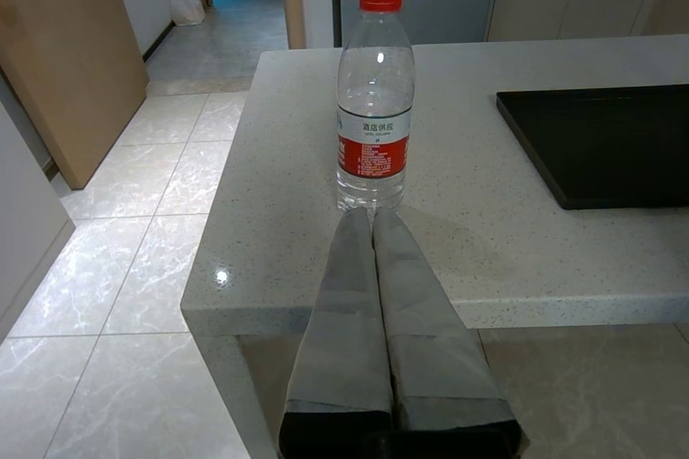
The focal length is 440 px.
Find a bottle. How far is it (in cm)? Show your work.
Position in the image: (378, 64)
Edge pixels: (338, 104), (411, 105)
Size in pixels = √((411 − 338)² + (105 − 104)²) = 73 px
Actual size ≈ 6.2 cm
Distance = focal length × actual size / size in pixels = 440 × 6.2 / 73 = 37.4 cm
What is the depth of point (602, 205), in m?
0.450
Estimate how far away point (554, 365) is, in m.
1.275
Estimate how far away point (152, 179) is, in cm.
212.5
